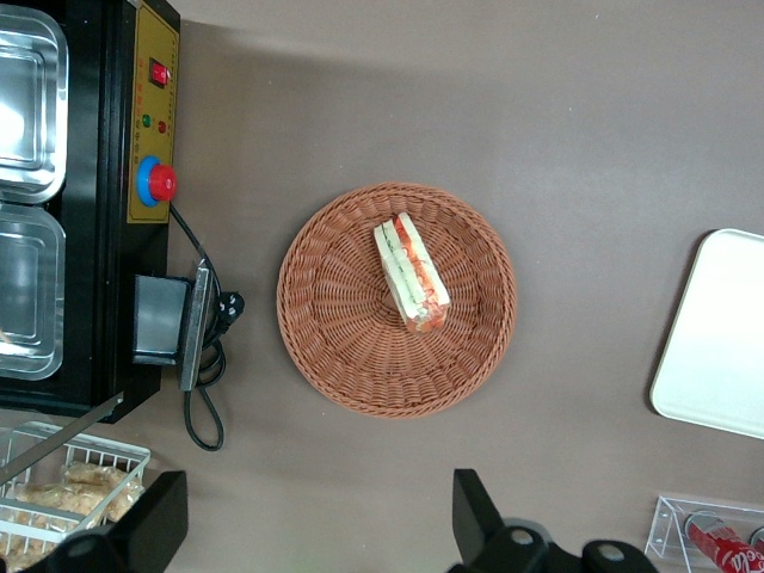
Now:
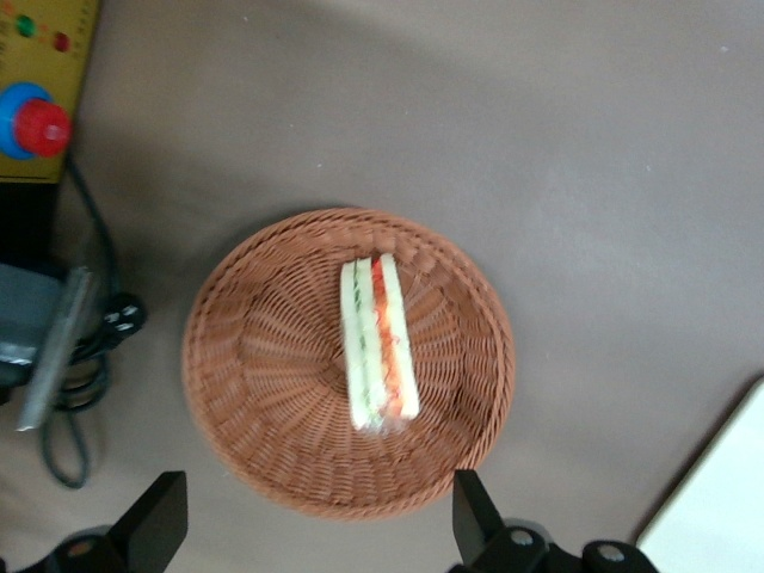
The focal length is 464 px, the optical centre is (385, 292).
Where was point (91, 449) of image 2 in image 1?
[221, 417]
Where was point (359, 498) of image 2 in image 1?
[426, 398]
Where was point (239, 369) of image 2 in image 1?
[317, 326]
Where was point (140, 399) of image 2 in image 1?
[249, 369]
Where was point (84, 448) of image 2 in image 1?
[216, 417]
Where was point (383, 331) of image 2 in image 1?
[413, 259]
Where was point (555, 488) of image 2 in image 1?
[574, 365]
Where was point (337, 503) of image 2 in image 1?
[411, 404]
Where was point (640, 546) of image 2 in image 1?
[653, 395]
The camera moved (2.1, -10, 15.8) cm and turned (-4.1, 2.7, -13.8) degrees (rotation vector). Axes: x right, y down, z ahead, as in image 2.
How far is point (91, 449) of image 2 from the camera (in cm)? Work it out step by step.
Match in image 1: (221, 417)
Lens distortion: small
Without the rotation = (221, 417) rotated by (4.1, -2.7, 13.8) degrees = (177, 339)
Disparity in y = 339 − 449 = -110 px
Pixels from centre = 339 − 292 = 47 px
Depth = (focal length × move down − pixels from centre × move ahead) / disparity = (464 × (-10) − 47 × 15.8) / (-110) = (-4640 − 742.6) / (-110) = -5382.6 / (-110) = 48.9 cm
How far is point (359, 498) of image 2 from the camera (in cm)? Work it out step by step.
Match in image 1: (426, 398)
Lens distortion: small
Without the rotation = (426, 398) rotated by (4.1, -2.7, 13.8) degrees = (382, 368)
Disparity in y = 368 − 498 = -130 px
Pixels from centre = 368 − 292 = 76 px
Depth = (focal length × move down − pixels from centre × move ahead) / disparity = (464 × (-10) − 76 × 15.8) / (-130) = (-4640 − 1200.8) / (-130) = -5840.8 / (-130) = 44.9 cm
